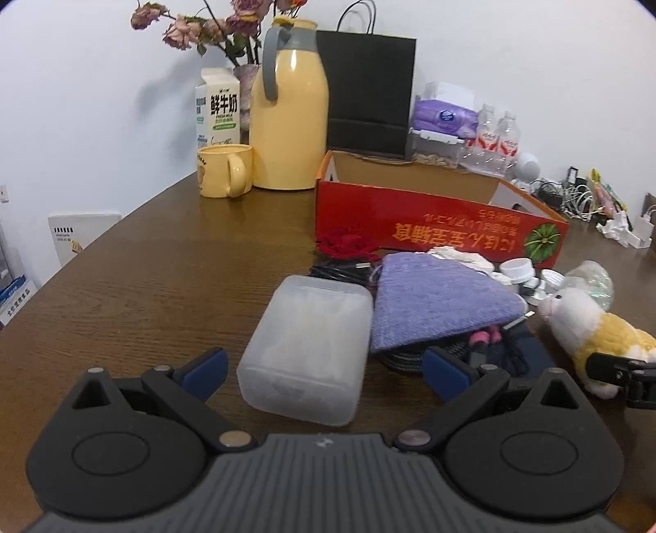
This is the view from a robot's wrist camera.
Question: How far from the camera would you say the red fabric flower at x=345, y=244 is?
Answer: about 11.4 inches

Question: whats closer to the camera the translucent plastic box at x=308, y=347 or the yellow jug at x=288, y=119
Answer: the translucent plastic box

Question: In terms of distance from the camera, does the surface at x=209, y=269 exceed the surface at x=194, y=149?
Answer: no

